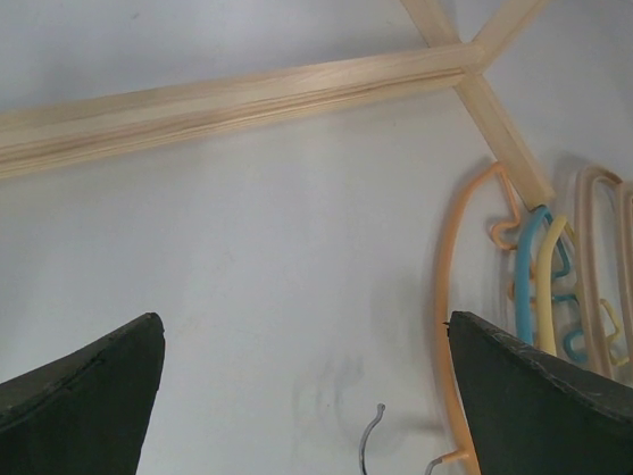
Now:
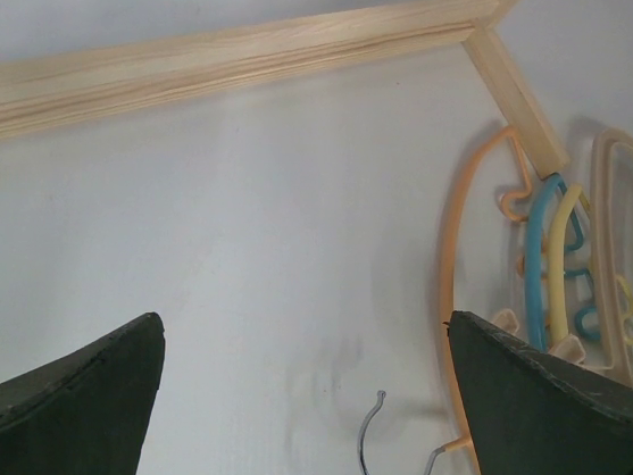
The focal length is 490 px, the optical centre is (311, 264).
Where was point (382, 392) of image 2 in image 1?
[381, 405]
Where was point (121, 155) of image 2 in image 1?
[143, 186]
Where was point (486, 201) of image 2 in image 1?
[478, 231]
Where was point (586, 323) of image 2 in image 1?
[574, 345]
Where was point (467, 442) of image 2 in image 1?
[463, 453]
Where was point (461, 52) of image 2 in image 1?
[453, 96]
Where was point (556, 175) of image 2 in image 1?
[542, 207]
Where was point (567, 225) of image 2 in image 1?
[554, 253]
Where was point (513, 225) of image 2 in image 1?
[503, 253]
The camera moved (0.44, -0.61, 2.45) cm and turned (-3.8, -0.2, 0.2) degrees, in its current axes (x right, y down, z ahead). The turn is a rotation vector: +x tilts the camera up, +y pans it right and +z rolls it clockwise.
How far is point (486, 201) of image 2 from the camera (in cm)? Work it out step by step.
In image 1: (478, 231)
Lens distortion: small
With the camera's turn undone = (478, 231) rotated by (3.8, 0.2, -0.2) degrees = (481, 198)
Disparity in x = 481 - 486 = -5 px, too small to triangulate
Depth by eye ≈ 36.2 cm
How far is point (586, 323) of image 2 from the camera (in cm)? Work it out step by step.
In image 1: (574, 345)
Lens distortion: small
With the camera's turn undone = (574, 345) rotated by (3.8, 0.2, -0.2) degrees = (574, 311)
Disparity in x = 574 - 586 = -12 px
Pixels from centre = 574 - 311 = 263 px
Depth = (focal length * move right - pixels from centre * move ahead) / disparity = (490 * 0.44 - 263 * 2.45) / (-12) = (215.6 - 644.35) / (-12) = -428.75 / (-12) = 35.7 cm
